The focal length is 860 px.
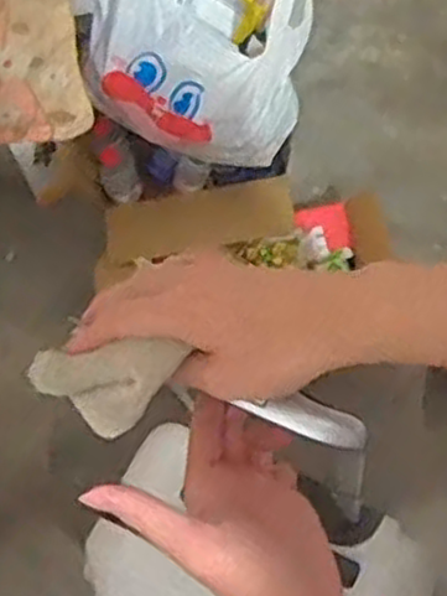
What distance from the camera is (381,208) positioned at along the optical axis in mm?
1572

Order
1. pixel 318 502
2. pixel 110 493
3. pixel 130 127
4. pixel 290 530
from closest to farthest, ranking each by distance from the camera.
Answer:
pixel 110 493 → pixel 290 530 → pixel 318 502 → pixel 130 127

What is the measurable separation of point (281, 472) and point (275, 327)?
0.144m

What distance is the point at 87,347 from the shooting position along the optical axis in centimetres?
49.1

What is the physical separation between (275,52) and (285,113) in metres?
0.144

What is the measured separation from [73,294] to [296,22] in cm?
75.2

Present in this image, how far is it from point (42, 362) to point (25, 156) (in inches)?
51.03

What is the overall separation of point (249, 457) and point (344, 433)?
63 millimetres

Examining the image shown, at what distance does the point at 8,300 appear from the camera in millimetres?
1708

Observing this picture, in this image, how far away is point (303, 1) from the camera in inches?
49.51

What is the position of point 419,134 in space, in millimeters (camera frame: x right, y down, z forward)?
(398, -332, 1710)

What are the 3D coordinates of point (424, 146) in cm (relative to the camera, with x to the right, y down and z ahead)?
(40.5, -30.4, 170.0)

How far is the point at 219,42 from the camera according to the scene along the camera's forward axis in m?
1.338

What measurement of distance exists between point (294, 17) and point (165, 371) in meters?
0.928

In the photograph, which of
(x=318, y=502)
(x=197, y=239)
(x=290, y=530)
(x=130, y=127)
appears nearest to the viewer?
(x=290, y=530)

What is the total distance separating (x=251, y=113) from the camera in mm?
1356

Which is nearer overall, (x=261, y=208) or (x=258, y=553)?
(x=258, y=553)

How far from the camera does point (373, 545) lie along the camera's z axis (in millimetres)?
908

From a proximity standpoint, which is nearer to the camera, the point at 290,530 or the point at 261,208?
the point at 290,530

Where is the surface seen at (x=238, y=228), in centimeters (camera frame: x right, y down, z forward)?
(2.9, -13.5, 166.6)

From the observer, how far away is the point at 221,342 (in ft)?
1.491

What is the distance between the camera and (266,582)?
1.491 ft

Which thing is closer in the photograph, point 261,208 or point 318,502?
point 318,502
